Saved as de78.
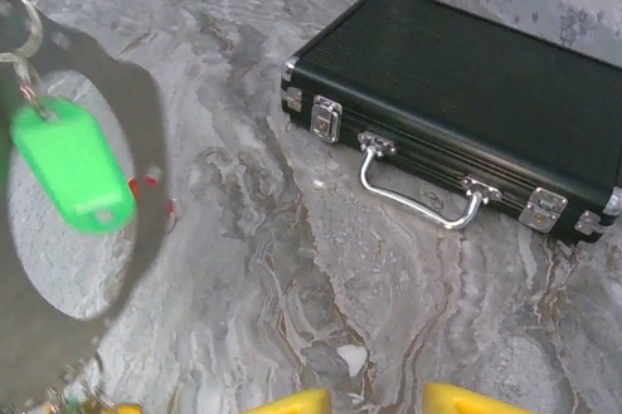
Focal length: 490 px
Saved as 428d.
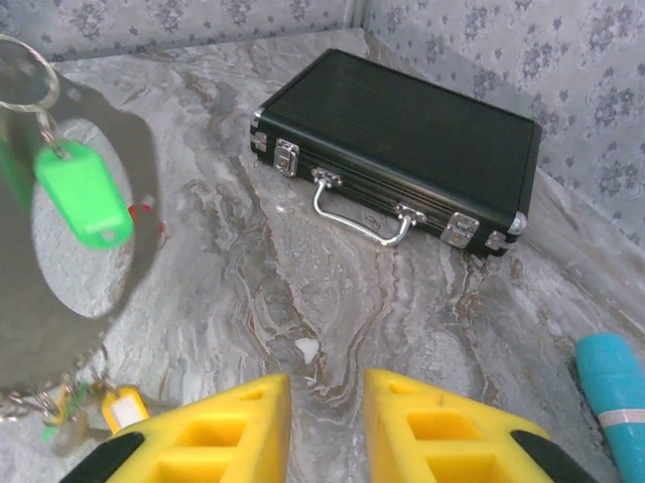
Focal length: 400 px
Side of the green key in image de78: left.
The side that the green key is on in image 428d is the left.
